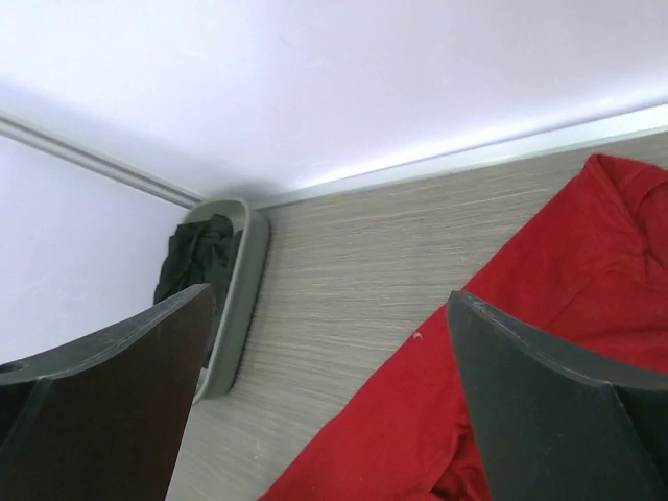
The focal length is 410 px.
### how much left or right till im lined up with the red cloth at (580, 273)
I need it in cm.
21.1 cm right.

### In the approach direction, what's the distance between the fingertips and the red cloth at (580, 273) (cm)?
12.5 cm.

